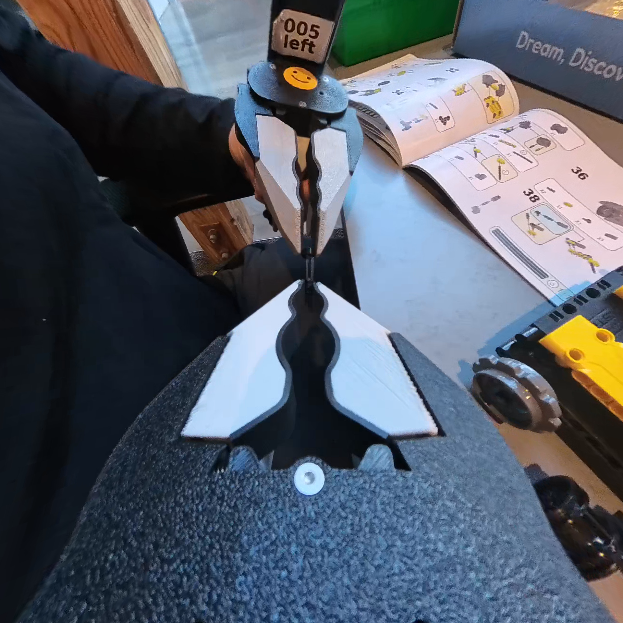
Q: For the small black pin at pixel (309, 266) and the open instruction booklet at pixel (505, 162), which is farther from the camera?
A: the open instruction booklet
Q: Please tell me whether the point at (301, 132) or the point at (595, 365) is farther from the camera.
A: the point at (301, 132)
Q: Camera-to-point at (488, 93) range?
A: 9.6 in
